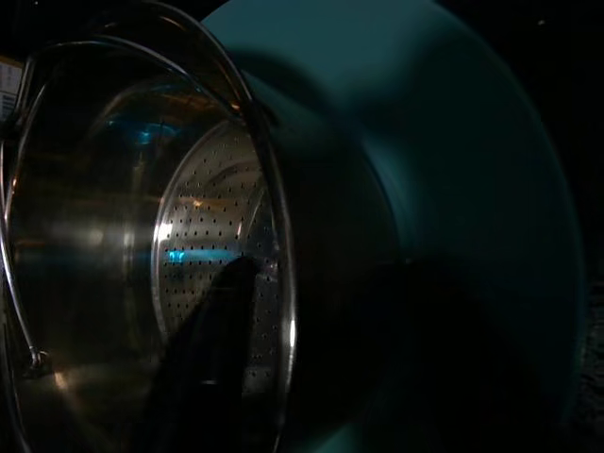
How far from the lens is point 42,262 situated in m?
0.17

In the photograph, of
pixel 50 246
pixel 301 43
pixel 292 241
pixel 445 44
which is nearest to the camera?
pixel 292 241

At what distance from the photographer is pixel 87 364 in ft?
0.57

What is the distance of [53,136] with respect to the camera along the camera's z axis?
0.15 metres

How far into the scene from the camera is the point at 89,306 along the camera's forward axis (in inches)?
7.19

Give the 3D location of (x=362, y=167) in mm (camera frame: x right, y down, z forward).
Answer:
(16, -16, 107)

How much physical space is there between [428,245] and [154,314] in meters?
0.15

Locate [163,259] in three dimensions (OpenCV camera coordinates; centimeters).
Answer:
(-7.0, 1.8, 19.2)

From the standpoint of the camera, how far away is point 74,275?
0.18m

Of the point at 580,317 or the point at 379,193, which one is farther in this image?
the point at 379,193

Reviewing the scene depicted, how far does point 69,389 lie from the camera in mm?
166

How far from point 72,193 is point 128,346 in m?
0.08

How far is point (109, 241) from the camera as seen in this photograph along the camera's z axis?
189mm

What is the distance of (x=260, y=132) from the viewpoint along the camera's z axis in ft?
0.22

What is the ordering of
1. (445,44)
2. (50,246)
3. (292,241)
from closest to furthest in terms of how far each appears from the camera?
(292,241) < (445,44) < (50,246)

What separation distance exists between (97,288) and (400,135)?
0.527 feet

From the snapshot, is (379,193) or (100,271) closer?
(379,193)

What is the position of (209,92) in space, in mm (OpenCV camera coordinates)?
(-23, -33, 97)

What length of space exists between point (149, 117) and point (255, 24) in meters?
0.05

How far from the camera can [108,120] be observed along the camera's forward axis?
0.15m

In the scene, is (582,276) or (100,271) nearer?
(582,276)

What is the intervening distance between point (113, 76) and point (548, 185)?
5.13 inches

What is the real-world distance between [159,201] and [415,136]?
0.437 ft
